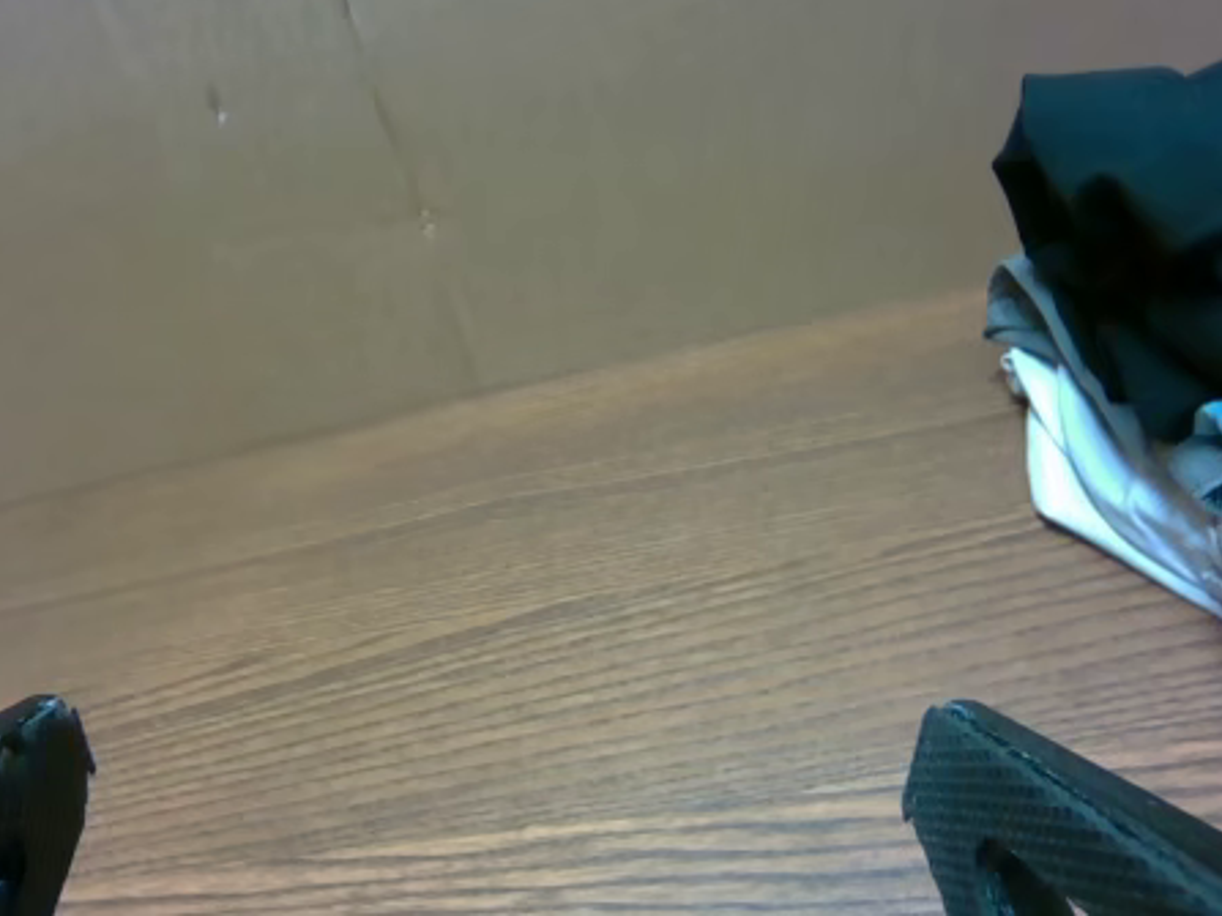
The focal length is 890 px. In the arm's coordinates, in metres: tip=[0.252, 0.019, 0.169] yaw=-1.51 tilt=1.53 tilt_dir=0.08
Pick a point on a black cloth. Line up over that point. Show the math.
Black cloth: at (1190, 181)
Going straight down, the gripper lands: below the image
Gap right in the image: about 0.192 m
Gap up in the image: about 0.185 m
Image right, in the arm's axes = (cos(yaw), sin(yaw)) = (cos(-1.51), sin(-1.51)) = (0.061, -0.998)
Image up, in the arm's axes = (-sin(yaw), cos(yaw)) = (0.998, 0.061)
Move = gap right * image right + gap up * image up = 0.192 * (0.061, -0.998) + 0.185 * (0.998, 0.061) = (0.196, -0.180) m
Goal = tip + move = (0.252, 0.019) + (0.196, -0.180) = (0.448, -0.161) m
Length of the move = sqrt(0.196^2 + (-0.180)^2) = 0.266 m
Lined up before moving (within 0.02 m)? 0.266 >= 0.02, so no
